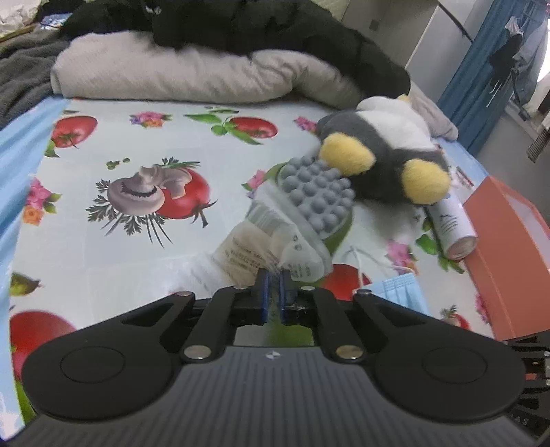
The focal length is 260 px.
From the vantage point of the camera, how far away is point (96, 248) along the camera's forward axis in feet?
0.556

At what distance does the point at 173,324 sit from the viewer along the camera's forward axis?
0.072 metres

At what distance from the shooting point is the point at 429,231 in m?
0.344

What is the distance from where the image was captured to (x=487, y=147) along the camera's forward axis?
174.5 cm

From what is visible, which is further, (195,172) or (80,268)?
(195,172)

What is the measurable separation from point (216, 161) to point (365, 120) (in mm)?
191

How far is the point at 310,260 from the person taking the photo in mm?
150

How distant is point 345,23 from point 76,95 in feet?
6.530

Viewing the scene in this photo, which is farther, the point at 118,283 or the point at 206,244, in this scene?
the point at 206,244

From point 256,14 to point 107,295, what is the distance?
50.1 cm

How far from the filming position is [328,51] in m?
0.403

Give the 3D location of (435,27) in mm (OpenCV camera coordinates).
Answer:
(1209, -1415, 1239)

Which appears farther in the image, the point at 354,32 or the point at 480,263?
the point at 354,32

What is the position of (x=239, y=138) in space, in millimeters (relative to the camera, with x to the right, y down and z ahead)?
(-45, -101, 319)

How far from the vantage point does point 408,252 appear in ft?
0.963

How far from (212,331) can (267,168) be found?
0.811ft

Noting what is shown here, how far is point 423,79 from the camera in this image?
5.476ft
